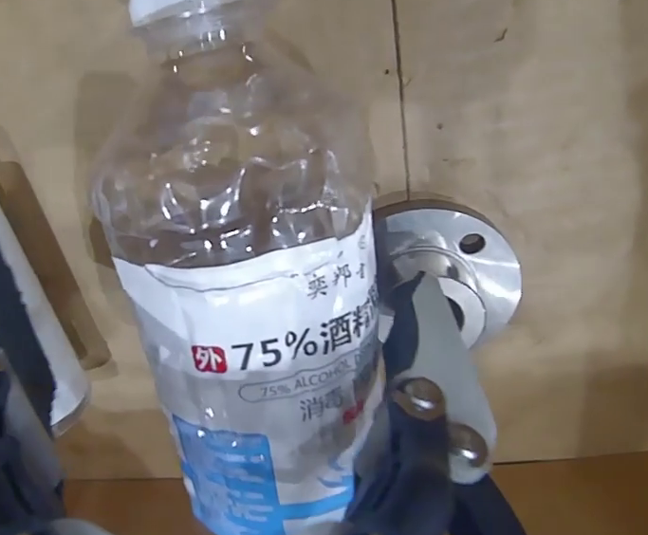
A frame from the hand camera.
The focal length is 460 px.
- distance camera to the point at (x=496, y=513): 88 mm.
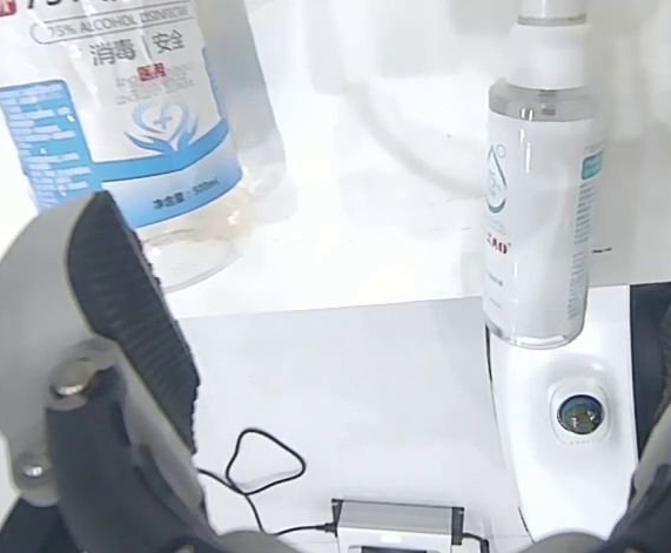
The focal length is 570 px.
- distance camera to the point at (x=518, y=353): 594 mm.
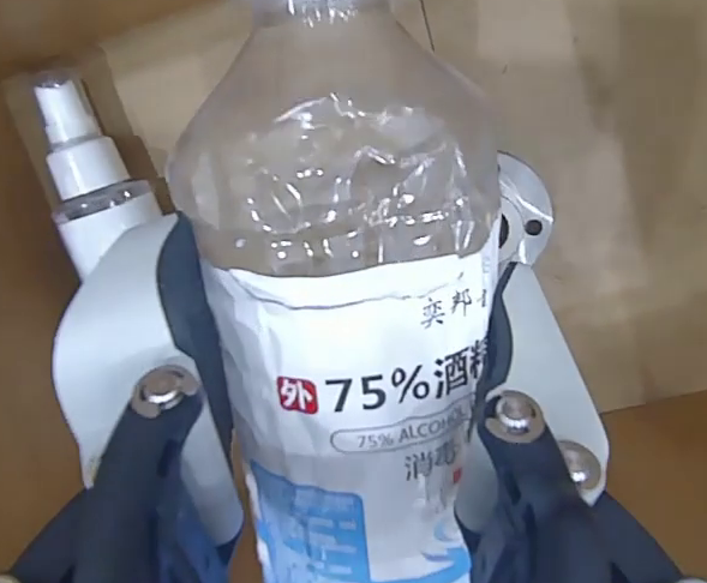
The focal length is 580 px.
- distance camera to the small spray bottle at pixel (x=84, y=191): 218 mm.
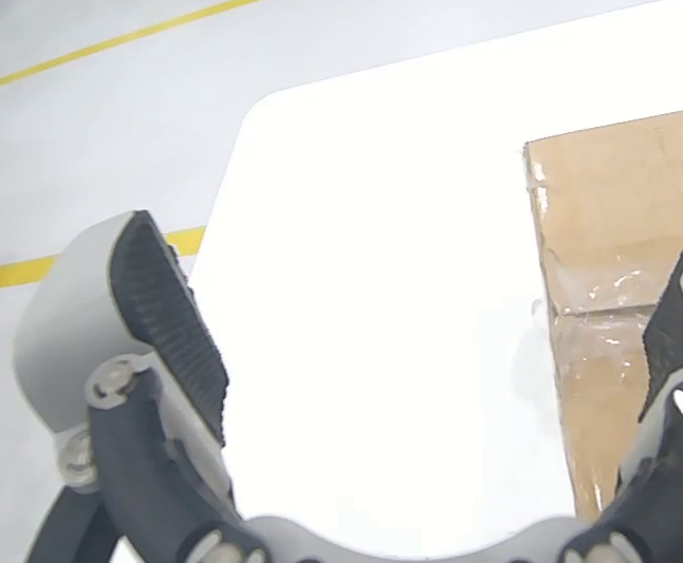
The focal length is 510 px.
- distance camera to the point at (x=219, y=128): 1829 mm.
